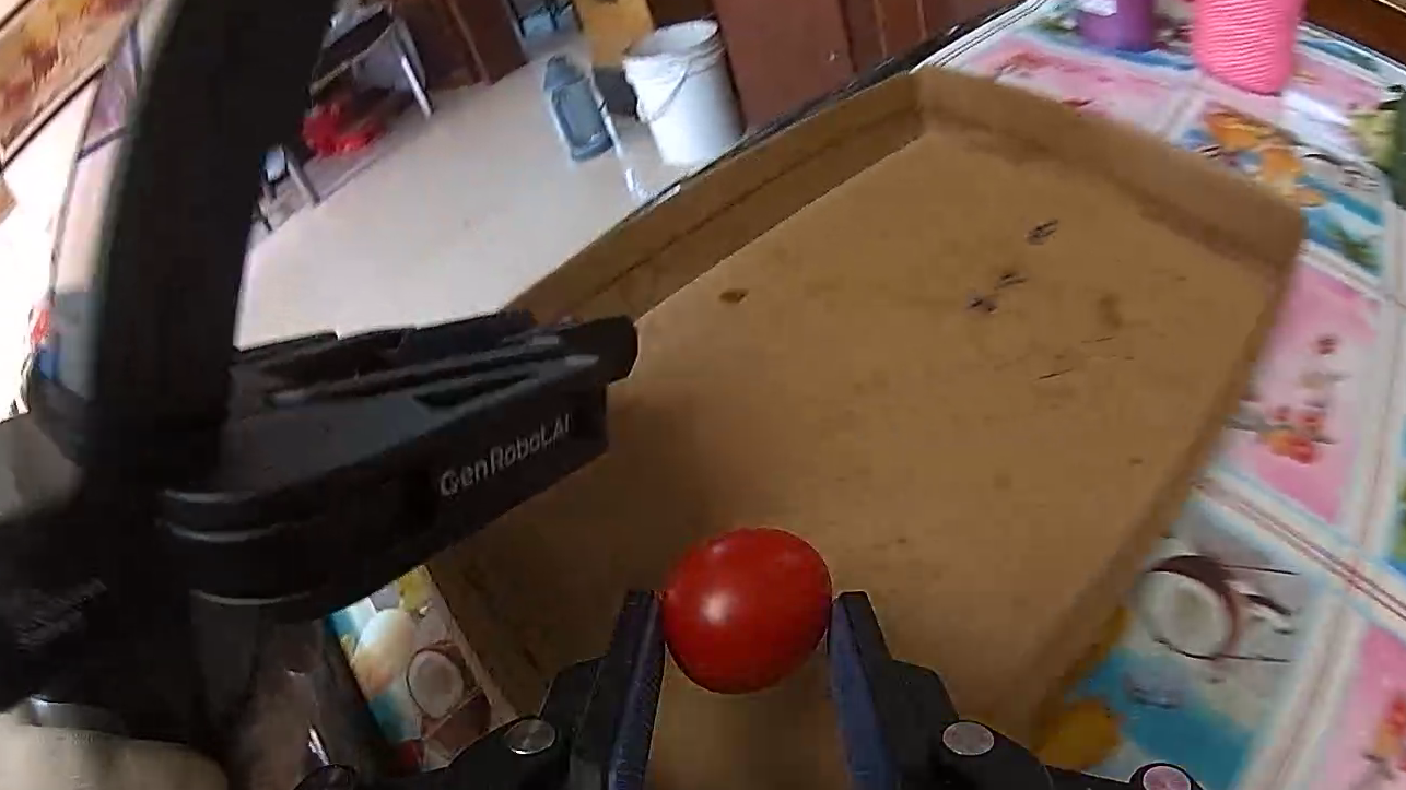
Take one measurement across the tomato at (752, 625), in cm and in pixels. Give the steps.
Physical size ≈ 2.8 cm
Endpoints: (723, 535), (772, 683)
Apparent size = sqrt((772 - 723)^2 + (683 - 535)^2) = 156 px
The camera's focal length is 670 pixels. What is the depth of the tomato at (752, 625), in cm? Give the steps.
Depth = focal length * physical size / apparent size = 670 * 2.8 / 156 = 12.0 cm
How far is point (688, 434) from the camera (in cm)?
22.0
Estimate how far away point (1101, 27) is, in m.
0.352
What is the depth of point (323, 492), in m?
0.073
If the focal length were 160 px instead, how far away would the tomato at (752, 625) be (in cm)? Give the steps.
Depth = focal length * physical size / apparent size = 160 * 2.8 / 156 = 2.9 cm
